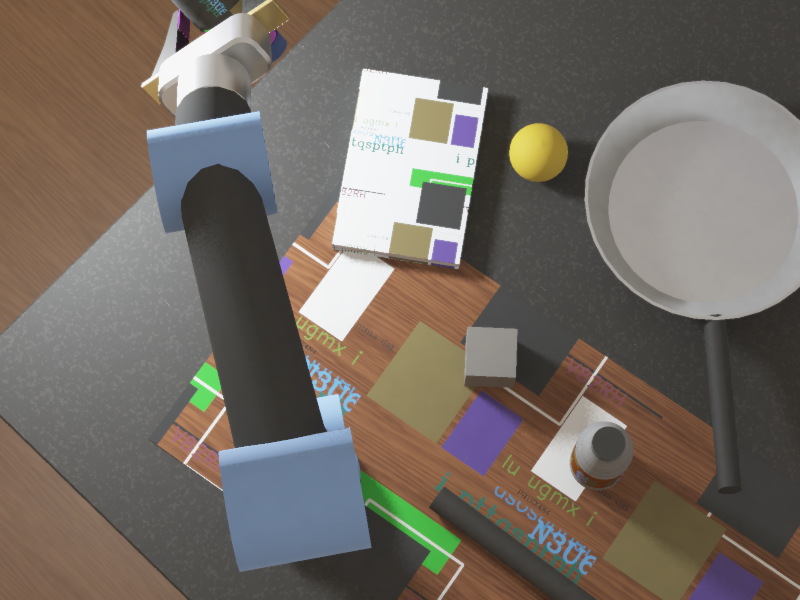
* **distance from the ball at pixel x=538, y=152 to the block at pixel x=490, y=357 (meters):** 0.21
* **distance from pixel x=106, y=250 to the bottle at pixel x=601, y=455 (meters):** 0.53
* **distance from the pan at pixel x=702, y=218 to pixel x=42, y=0 (meters):** 1.29
* **distance from pixel x=191, y=578 to pixel x=717, y=478 (meters):** 0.50
* **distance from pixel x=244, y=526 to pixel x=122, y=211 (meters):** 1.63
* **distance from camera to the bottle at pixel x=601, y=455 (meters):** 1.79
* **the ball at pixel x=538, y=152 observed depth (meters):** 1.92
